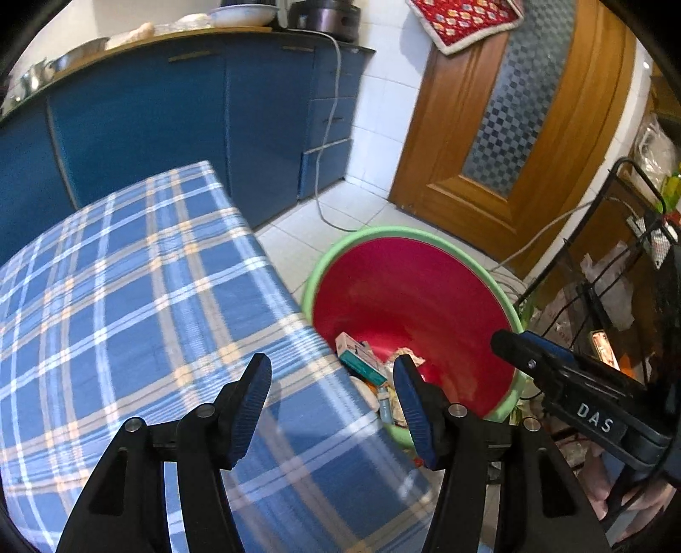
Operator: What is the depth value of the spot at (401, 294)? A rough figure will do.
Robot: 38cm.
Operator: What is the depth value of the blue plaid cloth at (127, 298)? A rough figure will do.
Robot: 17cm.
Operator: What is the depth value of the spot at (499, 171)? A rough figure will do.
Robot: 89cm.
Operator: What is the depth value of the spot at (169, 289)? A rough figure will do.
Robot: 19cm.
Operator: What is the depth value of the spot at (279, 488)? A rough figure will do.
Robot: 11cm.
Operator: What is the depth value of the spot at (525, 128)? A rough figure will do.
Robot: 69cm.
